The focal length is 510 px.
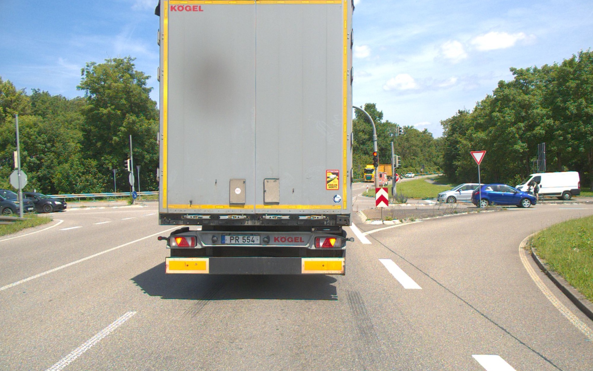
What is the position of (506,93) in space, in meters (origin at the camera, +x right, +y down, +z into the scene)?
(21.17, -8.80, 51.68)

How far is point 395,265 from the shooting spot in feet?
32.1

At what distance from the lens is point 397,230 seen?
17404 mm

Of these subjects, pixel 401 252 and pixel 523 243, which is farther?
pixel 523 243

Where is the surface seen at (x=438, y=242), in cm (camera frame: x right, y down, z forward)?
(382, 145, 1381)

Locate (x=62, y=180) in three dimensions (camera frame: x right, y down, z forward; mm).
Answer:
(-23705, -449, 52468)

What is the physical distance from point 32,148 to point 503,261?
2405 inches

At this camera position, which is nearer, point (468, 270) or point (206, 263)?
point (206, 263)

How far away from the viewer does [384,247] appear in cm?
1272

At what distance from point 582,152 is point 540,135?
12794 mm

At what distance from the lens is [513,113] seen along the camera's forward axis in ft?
165

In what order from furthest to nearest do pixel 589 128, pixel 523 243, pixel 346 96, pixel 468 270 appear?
1. pixel 589 128
2. pixel 523 243
3. pixel 468 270
4. pixel 346 96

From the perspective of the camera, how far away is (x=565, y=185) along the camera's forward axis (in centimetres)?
4196

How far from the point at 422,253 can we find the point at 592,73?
4875cm

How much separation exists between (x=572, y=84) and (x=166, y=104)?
1979 inches

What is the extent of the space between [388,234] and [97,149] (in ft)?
153

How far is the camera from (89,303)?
22.3ft

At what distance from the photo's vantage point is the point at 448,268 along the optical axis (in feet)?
31.3

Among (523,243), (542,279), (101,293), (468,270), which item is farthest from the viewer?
(523,243)

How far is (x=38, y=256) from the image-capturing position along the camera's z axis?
1145 cm

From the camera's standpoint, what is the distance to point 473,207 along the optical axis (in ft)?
94.3

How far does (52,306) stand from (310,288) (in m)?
3.38

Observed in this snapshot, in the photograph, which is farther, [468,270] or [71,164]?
[71,164]
